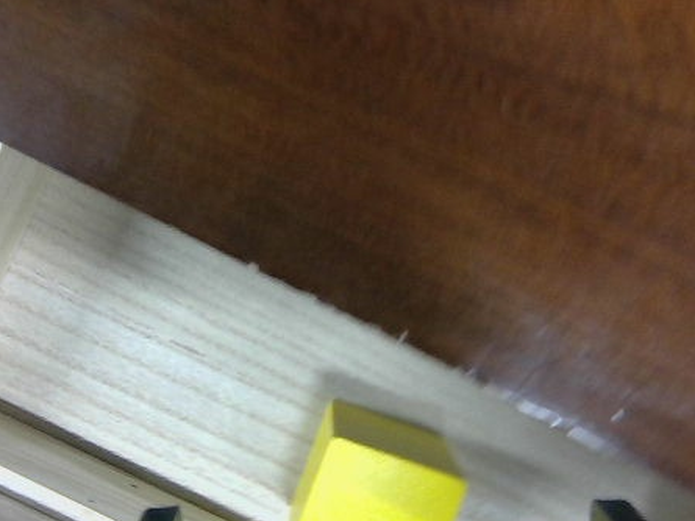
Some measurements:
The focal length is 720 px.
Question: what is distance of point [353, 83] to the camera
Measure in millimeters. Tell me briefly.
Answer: From where the picture was taken, point [353, 83] is about 200 mm away.

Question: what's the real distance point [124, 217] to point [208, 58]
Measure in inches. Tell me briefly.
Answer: Point [124, 217] and point [208, 58] sit about 4.2 in from each other.

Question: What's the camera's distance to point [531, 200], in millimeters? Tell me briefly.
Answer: The camera sees point [531, 200] at a depth of 204 mm.

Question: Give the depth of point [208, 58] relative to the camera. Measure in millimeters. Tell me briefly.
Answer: The distance between the lens and point [208, 58] is 197 mm.

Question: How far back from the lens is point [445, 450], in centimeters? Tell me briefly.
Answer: The depth of point [445, 450] is 27.7 cm.

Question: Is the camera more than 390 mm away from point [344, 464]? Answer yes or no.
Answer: No

